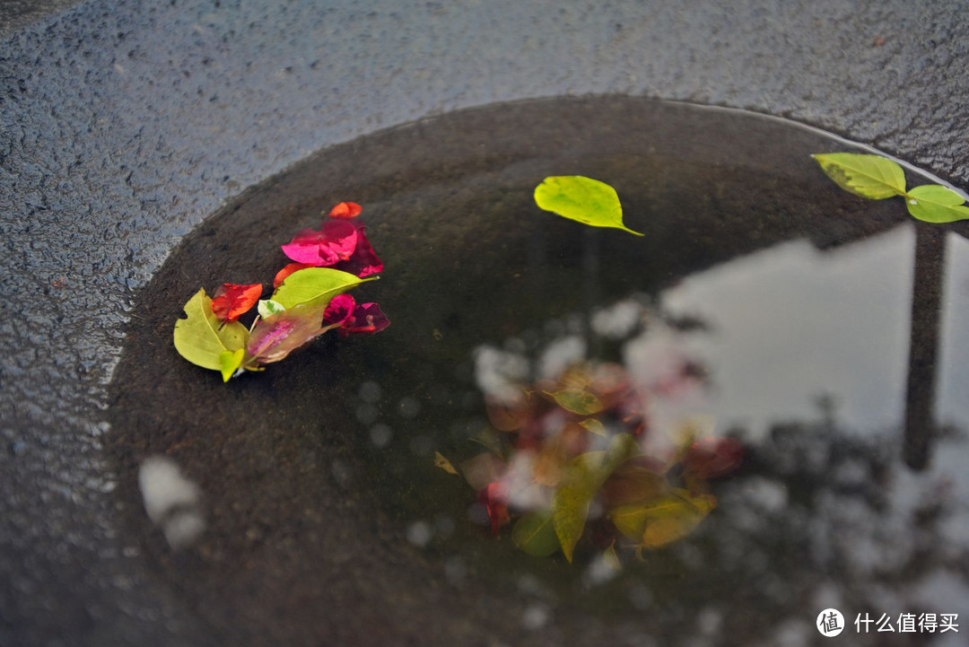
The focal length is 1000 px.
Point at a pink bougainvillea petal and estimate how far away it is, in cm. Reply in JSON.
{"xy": [283, 333], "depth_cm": 46.6}
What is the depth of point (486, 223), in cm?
53.9
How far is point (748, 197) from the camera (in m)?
0.547
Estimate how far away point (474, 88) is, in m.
0.611
